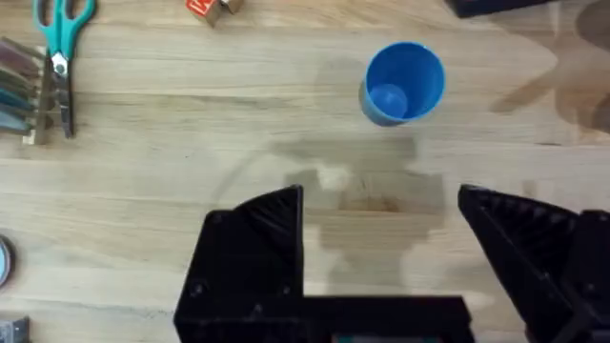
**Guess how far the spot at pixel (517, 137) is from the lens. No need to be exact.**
42 centimeters

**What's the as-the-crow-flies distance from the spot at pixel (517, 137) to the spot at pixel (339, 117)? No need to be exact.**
22 centimeters

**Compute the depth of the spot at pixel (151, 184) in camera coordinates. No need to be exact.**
45 centimeters

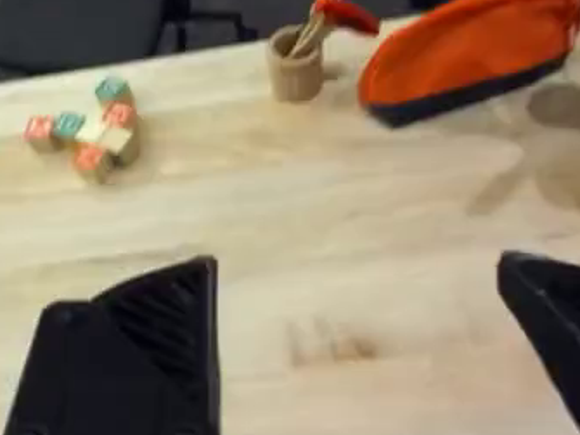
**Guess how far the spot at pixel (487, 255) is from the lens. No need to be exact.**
59 centimeters

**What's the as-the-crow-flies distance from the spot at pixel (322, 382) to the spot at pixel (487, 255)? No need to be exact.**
19 centimeters

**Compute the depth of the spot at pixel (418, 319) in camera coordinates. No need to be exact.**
56 centimeters

